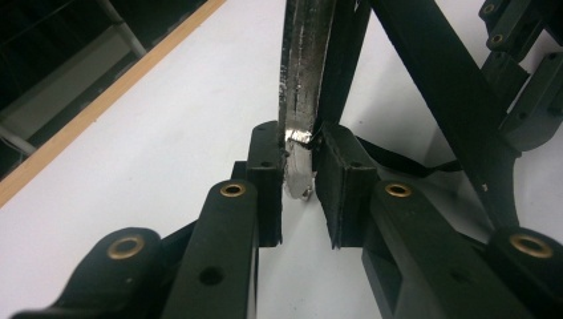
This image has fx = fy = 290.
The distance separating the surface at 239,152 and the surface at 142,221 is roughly four inches.
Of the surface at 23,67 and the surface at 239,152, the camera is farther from the surface at 23,67.
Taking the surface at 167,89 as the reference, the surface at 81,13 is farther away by fifty-one inches.
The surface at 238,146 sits nine inches from the camera.
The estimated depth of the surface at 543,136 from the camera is five inches.
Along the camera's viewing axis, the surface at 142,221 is eight inches out.
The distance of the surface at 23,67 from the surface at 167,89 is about sixty-six inches.
